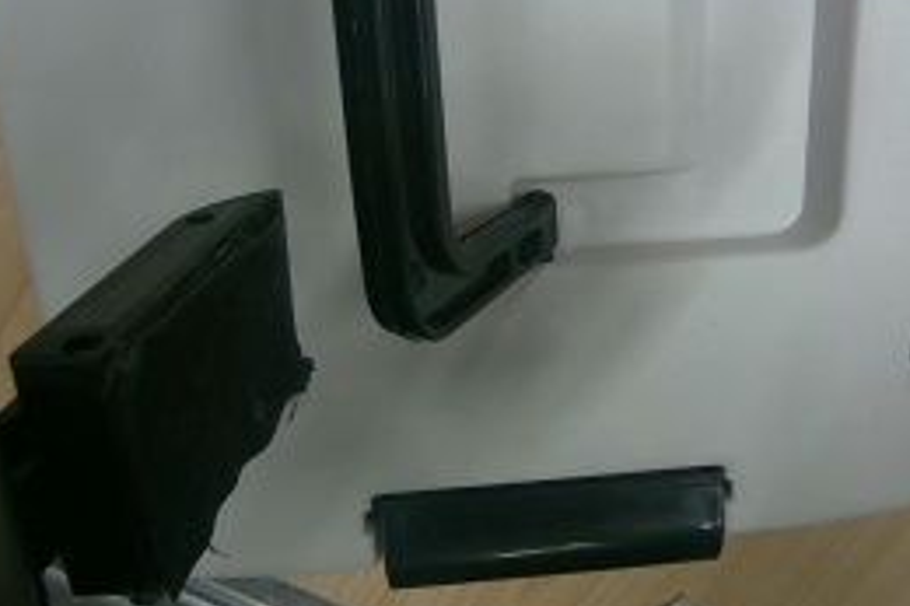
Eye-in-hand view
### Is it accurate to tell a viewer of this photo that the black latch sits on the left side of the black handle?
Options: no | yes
no

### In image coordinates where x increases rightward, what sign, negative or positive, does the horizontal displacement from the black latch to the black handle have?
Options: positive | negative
negative

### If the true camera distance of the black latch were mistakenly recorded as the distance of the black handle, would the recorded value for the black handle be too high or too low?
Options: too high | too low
too high

